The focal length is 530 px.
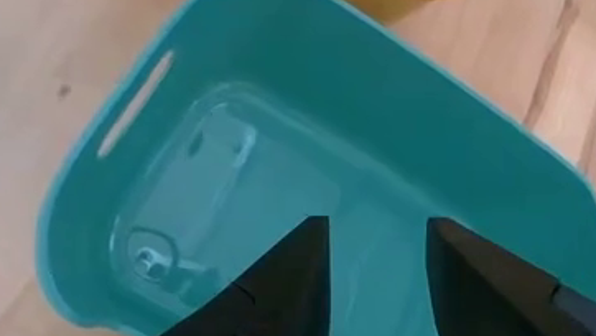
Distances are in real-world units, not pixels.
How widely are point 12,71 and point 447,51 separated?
0.231 m

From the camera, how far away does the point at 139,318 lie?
0.722 ft

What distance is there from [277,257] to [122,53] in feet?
0.658

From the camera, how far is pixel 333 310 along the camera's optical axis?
0.260 metres

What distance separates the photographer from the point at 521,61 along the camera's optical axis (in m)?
0.336

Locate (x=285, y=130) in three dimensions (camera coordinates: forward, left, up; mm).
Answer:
(272, 6, 19)

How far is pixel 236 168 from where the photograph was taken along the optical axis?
26.0 cm

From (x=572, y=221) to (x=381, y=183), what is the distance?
0.312 ft

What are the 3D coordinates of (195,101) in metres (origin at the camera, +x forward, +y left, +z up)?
(0.256, 0.048, 0.032)

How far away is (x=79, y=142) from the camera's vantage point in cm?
17.0

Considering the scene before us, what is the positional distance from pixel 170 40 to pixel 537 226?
0.615ft

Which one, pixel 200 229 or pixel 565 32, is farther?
pixel 565 32

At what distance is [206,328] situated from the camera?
0.063 m

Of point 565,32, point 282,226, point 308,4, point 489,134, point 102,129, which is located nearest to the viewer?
point 102,129

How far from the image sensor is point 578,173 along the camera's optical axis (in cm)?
22.4

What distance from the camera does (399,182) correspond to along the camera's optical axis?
28.5cm

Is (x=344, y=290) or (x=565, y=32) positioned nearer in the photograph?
(x=344, y=290)

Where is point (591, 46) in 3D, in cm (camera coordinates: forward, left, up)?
(36.0, -20.9, 8.6)

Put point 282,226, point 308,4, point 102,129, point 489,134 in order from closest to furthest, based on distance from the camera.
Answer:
point 102,129 → point 308,4 → point 489,134 → point 282,226

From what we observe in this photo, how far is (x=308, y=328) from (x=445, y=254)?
2.9cm

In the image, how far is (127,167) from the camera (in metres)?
0.234

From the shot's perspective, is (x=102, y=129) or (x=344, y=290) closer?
(x=102, y=129)

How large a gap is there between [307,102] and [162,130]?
0.071m
